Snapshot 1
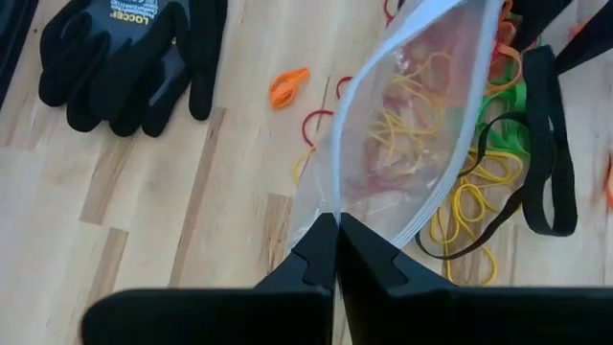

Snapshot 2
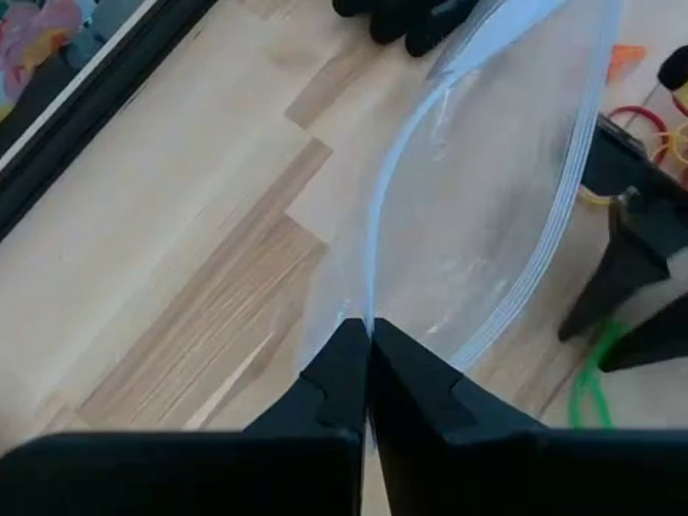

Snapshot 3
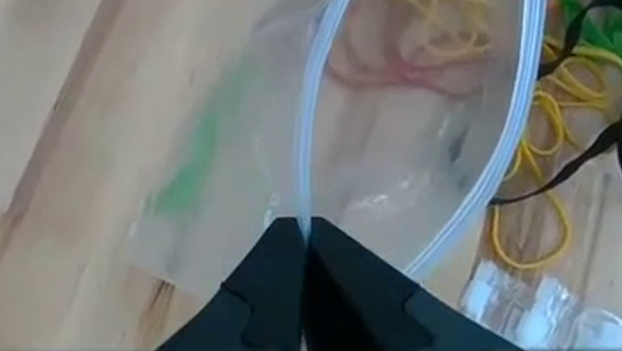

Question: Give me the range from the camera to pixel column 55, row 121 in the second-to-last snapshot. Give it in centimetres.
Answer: 29.6 cm

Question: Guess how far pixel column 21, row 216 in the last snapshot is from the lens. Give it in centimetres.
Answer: 24.8 cm

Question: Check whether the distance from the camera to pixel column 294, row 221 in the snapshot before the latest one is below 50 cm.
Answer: yes

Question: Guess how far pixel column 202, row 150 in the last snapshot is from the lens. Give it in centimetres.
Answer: 26.9 cm

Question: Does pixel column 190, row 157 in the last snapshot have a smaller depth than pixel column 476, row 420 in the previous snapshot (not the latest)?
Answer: no

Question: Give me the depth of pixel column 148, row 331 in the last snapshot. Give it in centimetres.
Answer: 25.4 cm

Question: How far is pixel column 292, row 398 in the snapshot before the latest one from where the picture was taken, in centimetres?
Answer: 6.6 cm

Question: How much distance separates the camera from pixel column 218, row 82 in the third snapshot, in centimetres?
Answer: 27.5 cm

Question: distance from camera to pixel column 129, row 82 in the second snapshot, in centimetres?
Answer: 31.0 cm

